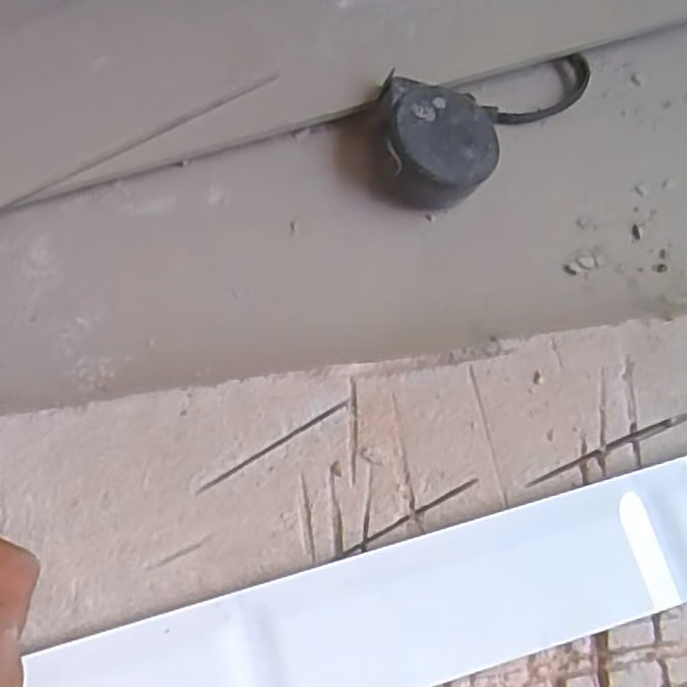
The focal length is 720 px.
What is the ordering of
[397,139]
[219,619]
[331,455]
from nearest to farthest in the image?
[219,619], [331,455], [397,139]

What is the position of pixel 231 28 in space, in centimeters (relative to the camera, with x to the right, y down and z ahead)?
(-6.3, -17.7, 39.7)

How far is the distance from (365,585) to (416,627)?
2.3cm

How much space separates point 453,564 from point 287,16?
0.315 metres

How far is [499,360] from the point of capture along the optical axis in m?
0.297

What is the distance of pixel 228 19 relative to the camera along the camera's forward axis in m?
0.401

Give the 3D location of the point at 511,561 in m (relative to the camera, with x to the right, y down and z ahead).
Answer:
(0.062, 0.080, 0.265)

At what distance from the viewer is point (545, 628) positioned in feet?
0.847

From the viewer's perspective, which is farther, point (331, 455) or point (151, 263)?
point (151, 263)

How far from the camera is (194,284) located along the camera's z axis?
0.381 metres

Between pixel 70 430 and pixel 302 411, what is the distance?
89 mm

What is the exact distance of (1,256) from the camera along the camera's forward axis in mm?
375

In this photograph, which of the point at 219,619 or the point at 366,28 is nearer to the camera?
the point at 219,619

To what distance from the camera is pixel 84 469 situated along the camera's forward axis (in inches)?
10.91

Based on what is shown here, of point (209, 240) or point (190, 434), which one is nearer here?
point (190, 434)

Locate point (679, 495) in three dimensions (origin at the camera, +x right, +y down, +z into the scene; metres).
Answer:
(0.130, 0.059, 0.276)

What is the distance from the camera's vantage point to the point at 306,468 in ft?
0.922

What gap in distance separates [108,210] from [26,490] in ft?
0.562

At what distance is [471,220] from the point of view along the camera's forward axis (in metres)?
0.396

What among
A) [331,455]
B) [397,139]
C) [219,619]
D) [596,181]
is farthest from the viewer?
[596,181]

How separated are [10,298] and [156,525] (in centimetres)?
16.8

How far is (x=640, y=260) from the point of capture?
39.2 cm

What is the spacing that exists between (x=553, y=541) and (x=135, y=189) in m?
0.278
